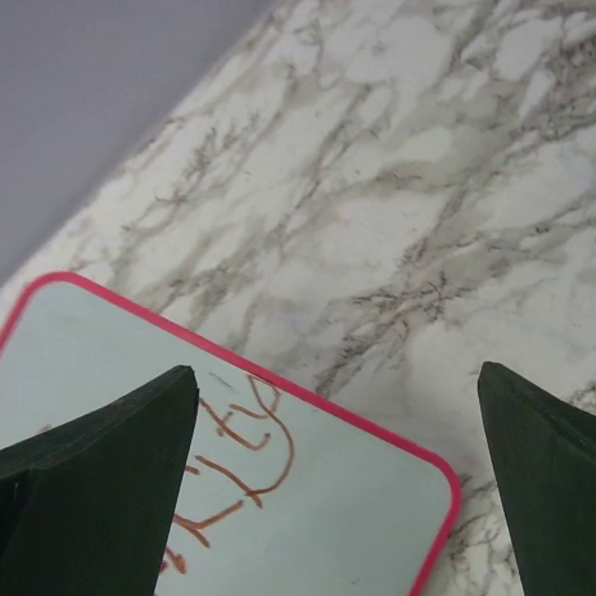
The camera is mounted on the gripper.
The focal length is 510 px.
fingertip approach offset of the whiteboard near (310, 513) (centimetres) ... 1.5
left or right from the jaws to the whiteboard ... left
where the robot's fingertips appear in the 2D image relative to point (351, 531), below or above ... above
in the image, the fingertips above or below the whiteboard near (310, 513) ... above
